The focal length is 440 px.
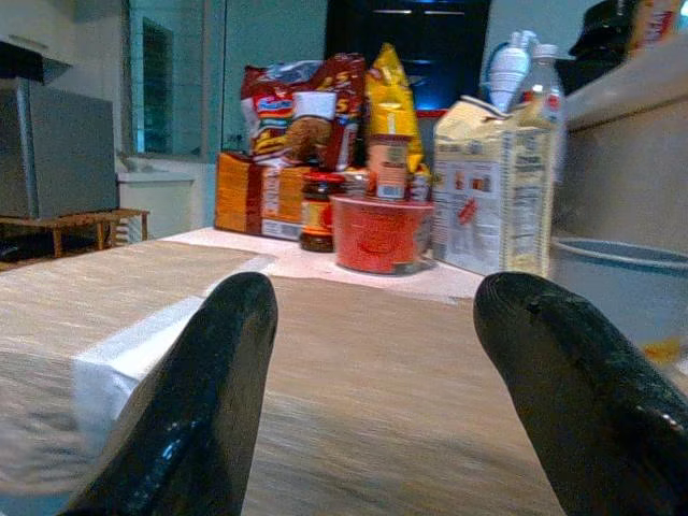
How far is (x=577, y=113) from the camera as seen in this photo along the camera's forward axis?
54.7cm

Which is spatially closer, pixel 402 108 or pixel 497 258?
pixel 497 258

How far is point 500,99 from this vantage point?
65.6cm

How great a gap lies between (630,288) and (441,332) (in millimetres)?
130

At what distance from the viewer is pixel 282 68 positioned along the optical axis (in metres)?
0.68

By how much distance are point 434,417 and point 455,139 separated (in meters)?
0.43

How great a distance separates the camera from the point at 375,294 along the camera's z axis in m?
0.42

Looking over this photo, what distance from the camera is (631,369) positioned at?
6.2 centimetres

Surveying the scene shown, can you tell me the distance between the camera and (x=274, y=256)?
0.56m

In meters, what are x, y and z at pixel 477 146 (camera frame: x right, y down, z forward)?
(0.159, -0.125, 0.514)

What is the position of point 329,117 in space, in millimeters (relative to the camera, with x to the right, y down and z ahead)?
(-21, -194, 626)

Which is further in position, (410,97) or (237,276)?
(410,97)

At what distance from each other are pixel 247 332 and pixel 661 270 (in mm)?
262

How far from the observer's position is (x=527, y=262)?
1.723 ft

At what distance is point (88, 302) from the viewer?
33.3cm

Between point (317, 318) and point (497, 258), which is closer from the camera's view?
point (317, 318)

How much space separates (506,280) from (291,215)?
58.4 centimetres
